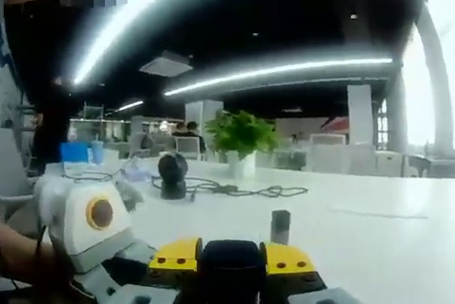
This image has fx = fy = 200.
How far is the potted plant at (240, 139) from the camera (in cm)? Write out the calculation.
Actual size ≈ 24.9 cm
Endpoints: (222, 153), (267, 121)
Size in the image = √((267 − 222)² + (153 − 121)²) = 55 px
Depth = focal length × actual size ÷ size in the image = 200 × 24.9 ÷ 55 = 90.5 cm
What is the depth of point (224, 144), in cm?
89.3
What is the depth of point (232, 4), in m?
2.08
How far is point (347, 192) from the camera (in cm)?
61.7
